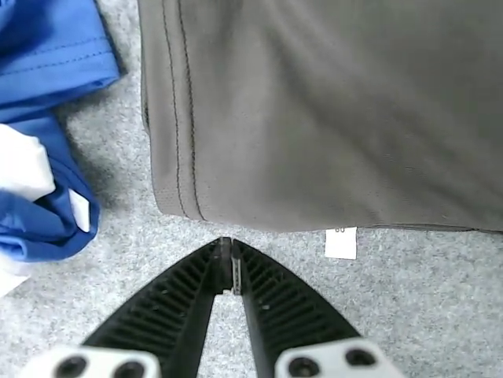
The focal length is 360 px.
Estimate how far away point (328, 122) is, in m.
0.162
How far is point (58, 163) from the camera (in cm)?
14.9
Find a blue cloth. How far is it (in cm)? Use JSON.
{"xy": [54, 54], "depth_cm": 14.4}
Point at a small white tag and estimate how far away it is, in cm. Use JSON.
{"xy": [341, 242], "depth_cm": 18.2}
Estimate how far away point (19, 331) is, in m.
0.205
